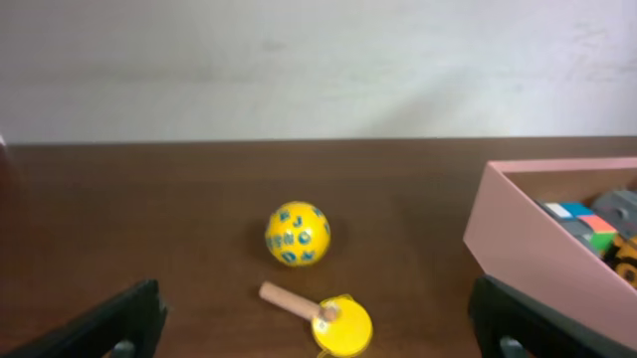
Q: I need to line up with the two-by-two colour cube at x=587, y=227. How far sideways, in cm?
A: right by 26.3 cm
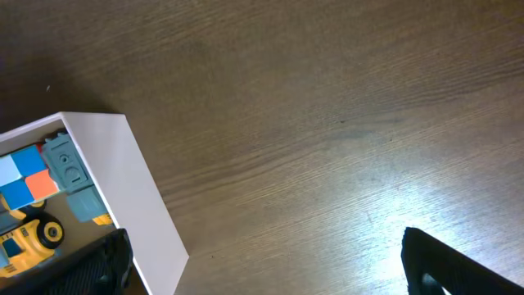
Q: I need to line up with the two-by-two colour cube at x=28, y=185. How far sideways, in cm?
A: left by 22.3 cm
